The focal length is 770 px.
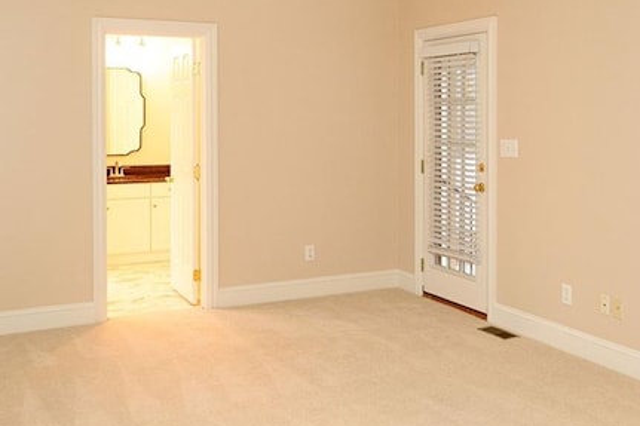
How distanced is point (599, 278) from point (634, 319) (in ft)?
1.09

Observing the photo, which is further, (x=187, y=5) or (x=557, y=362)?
(x=187, y=5)

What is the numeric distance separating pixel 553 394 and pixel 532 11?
237cm

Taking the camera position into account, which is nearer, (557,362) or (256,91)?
(557,362)

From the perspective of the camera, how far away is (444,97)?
18.9 ft

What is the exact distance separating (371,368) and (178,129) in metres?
2.78

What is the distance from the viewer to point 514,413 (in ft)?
12.2

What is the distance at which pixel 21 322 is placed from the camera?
5226mm

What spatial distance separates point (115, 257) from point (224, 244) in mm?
2107

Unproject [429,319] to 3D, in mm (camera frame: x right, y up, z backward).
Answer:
(772, -749, -5418)

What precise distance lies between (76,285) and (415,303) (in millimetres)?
2447

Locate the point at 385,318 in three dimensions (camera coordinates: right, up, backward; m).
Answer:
(0.46, -0.74, -5.48)

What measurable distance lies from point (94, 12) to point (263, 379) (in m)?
2.74

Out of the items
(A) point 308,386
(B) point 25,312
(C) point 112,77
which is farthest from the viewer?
(C) point 112,77

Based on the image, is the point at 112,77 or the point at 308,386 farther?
the point at 112,77

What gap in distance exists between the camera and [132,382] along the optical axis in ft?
13.9

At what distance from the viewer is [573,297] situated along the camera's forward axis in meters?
4.62

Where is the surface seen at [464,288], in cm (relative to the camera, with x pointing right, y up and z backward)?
(106, -55, -564)

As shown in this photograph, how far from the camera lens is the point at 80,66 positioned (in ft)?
17.2

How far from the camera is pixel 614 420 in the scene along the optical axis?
11.8 feet

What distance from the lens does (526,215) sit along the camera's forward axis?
4.97 metres

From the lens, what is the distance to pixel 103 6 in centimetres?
526

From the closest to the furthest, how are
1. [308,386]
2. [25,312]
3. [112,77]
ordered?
[308,386] → [25,312] → [112,77]
